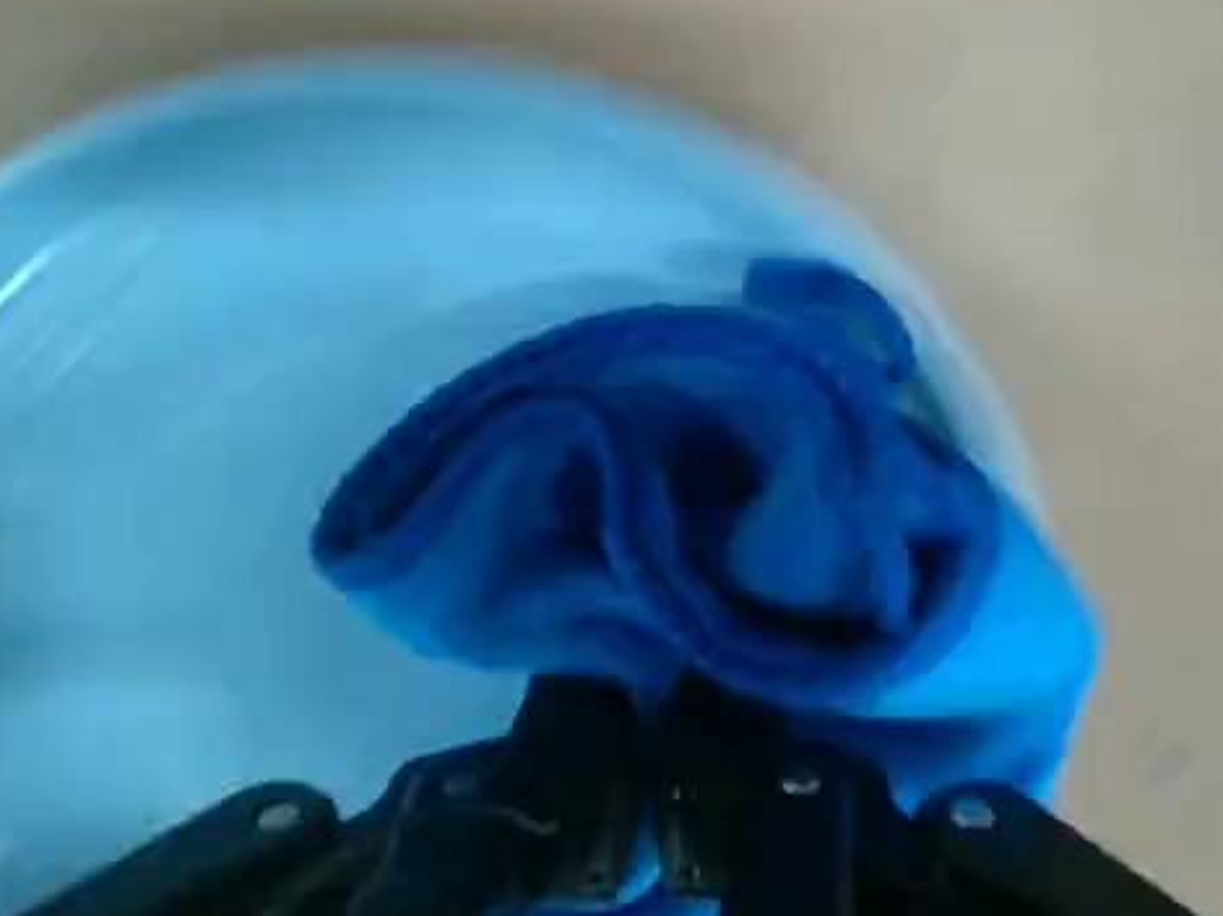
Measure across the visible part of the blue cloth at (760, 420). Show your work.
Actual size ≈ 6.3 cm
Opposite edges: (681, 670), (811, 264)
Size in the image = √((811 − 681)² + (670 − 264)²) = 426 px
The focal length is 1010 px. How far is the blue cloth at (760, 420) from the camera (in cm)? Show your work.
Depth = focal length × actual size / size in the image = 1010 × 6.3 / 426 = 14.9 cm
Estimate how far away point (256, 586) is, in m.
0.169
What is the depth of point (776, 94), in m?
0.162
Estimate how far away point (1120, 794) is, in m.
0.196
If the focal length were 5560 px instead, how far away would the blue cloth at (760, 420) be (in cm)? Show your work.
Depth = focal length × actual size / size in the image = 5560 × 6.3 / 426 = 82.2 cm
